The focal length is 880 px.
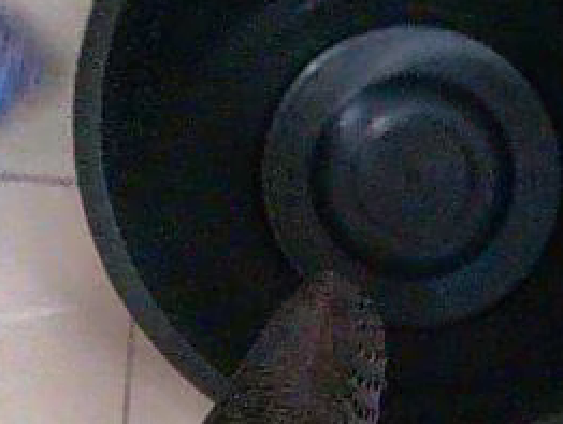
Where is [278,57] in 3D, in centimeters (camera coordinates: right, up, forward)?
(0.0, 9.0, 52.7)

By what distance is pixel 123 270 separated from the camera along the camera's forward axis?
13.13 inches

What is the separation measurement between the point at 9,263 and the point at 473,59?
1.075 ft

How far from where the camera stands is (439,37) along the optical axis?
0.553 metres

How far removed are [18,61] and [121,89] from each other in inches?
10.02

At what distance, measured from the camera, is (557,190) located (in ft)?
1.742

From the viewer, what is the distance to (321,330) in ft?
0.268

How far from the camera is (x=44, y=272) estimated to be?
60.6 centimetres

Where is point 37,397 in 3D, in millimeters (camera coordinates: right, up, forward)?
(-157, -122, 609)

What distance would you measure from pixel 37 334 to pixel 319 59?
25.7 cm

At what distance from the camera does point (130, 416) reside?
1.977 feet

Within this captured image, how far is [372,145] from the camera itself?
577 millimetres

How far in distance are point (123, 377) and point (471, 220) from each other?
0.252 meters

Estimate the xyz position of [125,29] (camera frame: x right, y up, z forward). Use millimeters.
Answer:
(-56, 68, 347)

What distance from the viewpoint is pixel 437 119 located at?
1.874ft

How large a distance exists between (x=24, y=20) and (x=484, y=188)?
12.41 inches

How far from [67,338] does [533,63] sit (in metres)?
0.349

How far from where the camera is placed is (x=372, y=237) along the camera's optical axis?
1.882 feet
